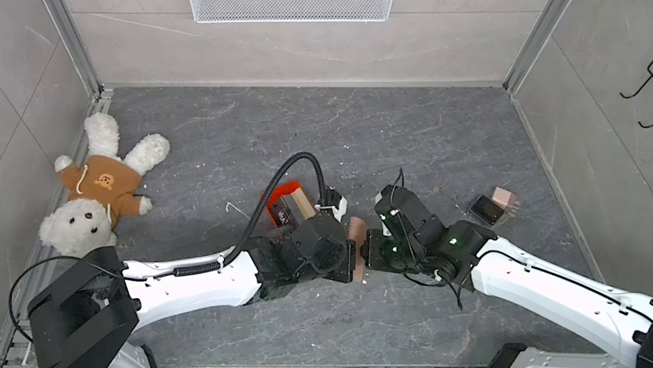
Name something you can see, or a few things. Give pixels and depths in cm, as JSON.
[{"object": "small black pink box", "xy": [488, 210], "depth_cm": 96.0}]
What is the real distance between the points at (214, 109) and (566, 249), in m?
0.882
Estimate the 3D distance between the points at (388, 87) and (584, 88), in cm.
45.8
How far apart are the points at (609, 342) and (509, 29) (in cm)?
86.4
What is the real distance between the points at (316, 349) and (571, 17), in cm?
94.2
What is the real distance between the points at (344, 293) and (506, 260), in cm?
39.9
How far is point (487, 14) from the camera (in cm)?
110.0
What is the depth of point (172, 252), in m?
0.925
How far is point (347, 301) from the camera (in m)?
0.861
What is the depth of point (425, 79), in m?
1.269
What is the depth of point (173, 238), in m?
0.945
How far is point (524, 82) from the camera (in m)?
1.236
